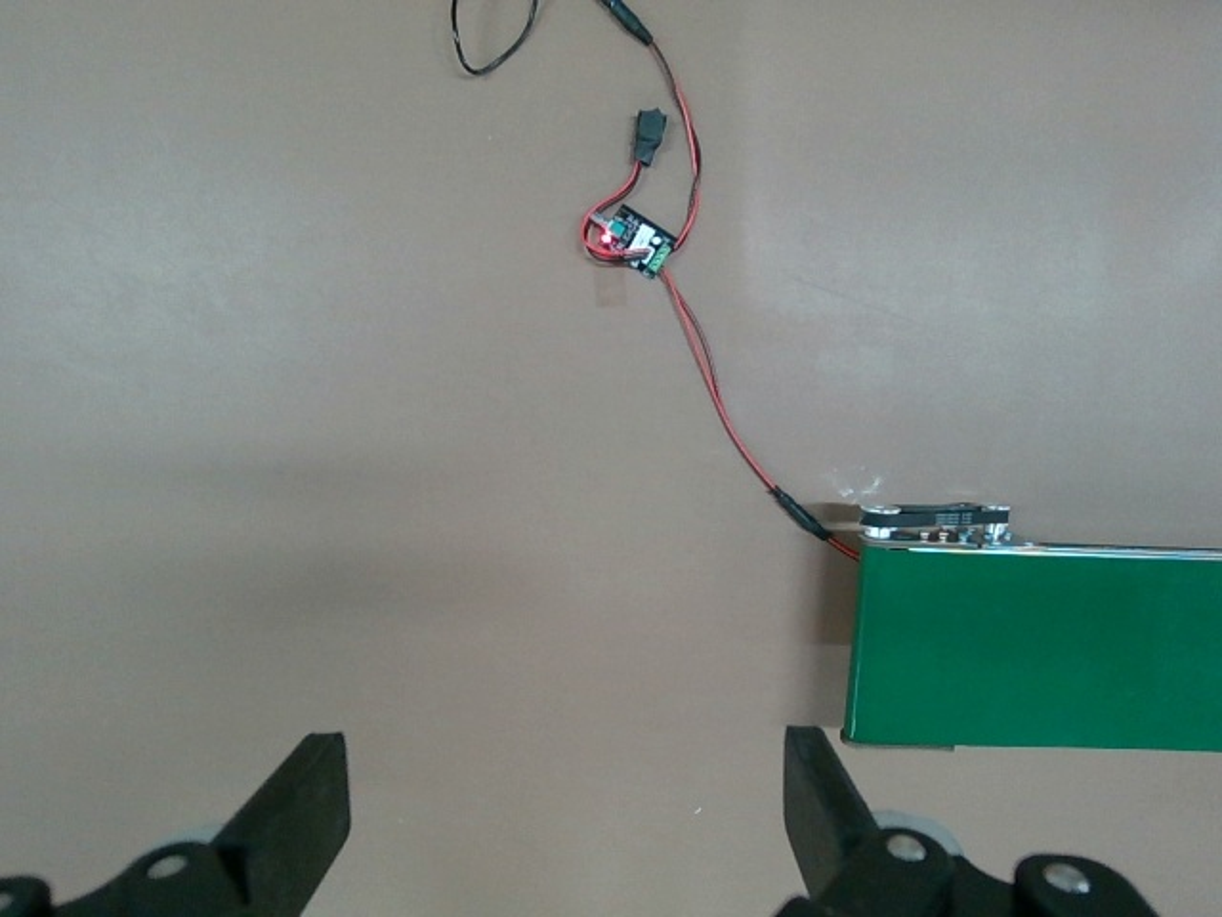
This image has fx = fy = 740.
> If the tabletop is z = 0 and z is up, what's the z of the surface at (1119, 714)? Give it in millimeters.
about 75 mm
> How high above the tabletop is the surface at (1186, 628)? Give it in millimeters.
about 73 mm
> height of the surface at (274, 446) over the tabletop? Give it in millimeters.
about 0 mm
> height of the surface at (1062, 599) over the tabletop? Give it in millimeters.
about 71 mm
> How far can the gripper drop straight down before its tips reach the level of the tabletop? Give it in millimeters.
about 422 mm
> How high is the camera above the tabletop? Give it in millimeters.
about 576 mm
